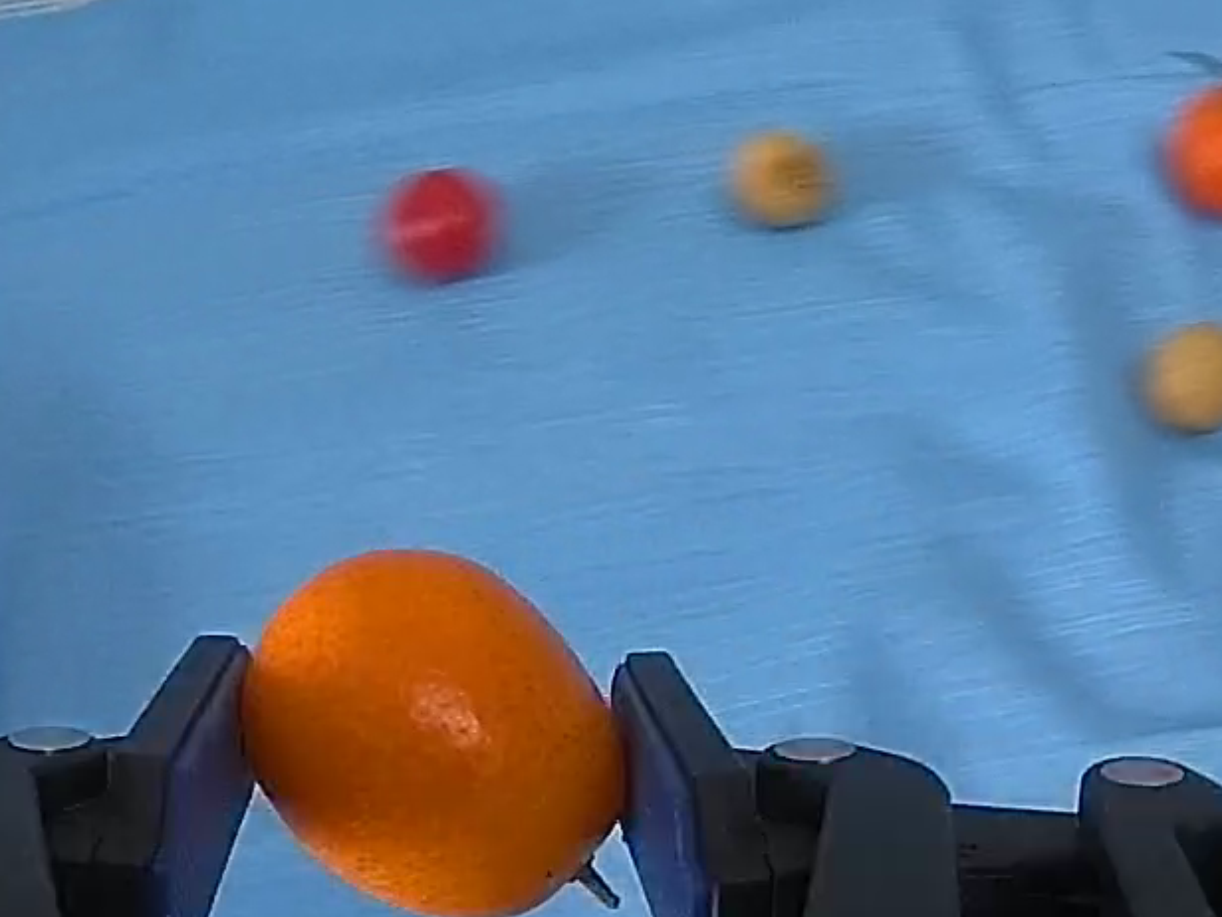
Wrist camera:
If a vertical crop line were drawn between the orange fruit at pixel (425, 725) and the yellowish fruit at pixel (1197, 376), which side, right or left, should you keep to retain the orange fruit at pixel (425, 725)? Left.
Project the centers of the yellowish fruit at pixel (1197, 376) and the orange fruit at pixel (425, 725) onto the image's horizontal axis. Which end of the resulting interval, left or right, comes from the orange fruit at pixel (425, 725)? Left.
